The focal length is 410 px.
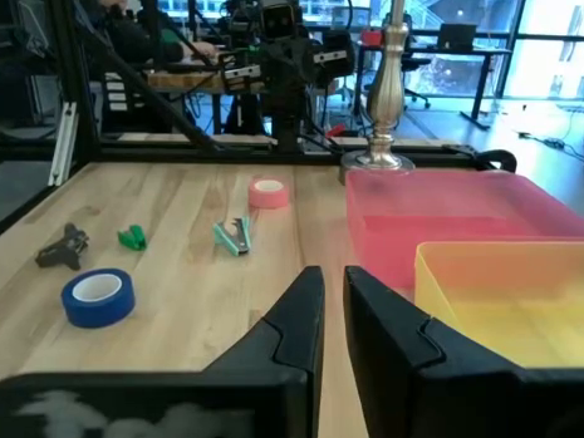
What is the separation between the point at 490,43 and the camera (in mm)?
4342

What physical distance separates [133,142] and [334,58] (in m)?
0.435

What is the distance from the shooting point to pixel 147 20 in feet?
6.158

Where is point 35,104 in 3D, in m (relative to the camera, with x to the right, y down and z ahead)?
(-2.216, -0.989, 3.567)

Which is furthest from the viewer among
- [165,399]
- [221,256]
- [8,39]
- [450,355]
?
[8,39]

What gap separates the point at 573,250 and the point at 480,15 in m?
4.726

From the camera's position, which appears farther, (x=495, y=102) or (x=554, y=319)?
(x=495, y=102)

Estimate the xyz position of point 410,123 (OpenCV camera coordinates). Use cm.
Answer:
(116.9, -94.3, 399.7)

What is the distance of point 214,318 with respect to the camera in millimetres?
388

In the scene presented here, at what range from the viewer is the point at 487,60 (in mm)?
4171

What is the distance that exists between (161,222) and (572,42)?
16.805 feet

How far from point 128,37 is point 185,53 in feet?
0.843

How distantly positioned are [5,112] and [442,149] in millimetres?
3931

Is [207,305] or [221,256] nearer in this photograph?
[207,305]

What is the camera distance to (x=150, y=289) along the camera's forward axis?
0.426 m

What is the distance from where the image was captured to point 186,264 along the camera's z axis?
468mm

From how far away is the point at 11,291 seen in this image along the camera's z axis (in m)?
0.417

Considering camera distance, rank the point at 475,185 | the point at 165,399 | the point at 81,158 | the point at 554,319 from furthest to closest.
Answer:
the point at 81,158
the point at 475,185
the point at 554,319
the point at 165,399

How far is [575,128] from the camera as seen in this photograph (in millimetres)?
3825

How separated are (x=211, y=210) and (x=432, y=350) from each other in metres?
0.551

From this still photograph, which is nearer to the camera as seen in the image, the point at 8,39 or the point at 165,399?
the point at 165,399

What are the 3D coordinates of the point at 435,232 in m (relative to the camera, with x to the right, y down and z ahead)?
(0.193, 0.019, 0.543)

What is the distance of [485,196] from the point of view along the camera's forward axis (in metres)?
0.583
